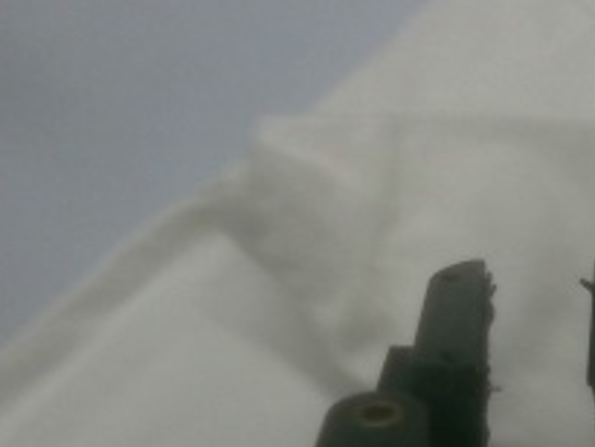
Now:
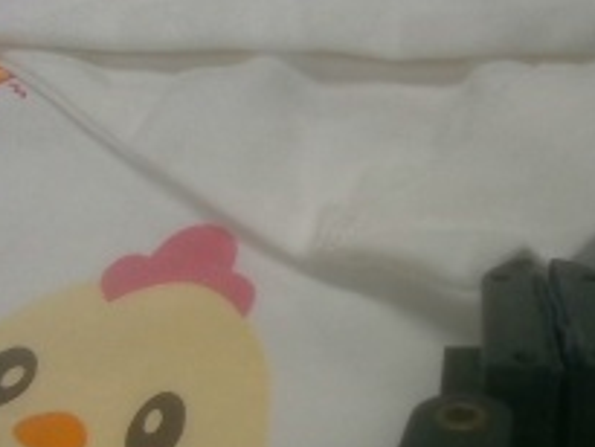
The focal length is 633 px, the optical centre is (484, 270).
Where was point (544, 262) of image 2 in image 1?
moved
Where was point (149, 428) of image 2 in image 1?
out of view
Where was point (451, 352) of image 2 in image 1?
on the gripper
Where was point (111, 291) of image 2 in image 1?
out of view
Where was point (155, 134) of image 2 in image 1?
out of view
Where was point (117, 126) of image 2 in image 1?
out of view
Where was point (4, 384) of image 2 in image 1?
out of view
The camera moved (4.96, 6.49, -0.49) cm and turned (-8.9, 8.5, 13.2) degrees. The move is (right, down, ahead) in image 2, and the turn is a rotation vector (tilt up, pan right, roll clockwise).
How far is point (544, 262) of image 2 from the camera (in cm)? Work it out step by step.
Same point in image 1: it moved, so can't triangulate
Depth by eye ≈ 10.3 cm
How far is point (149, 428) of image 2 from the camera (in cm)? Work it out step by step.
Same point in image 1: out of view, so can't triangulate
Depth by eye ≈ 9.7 cm
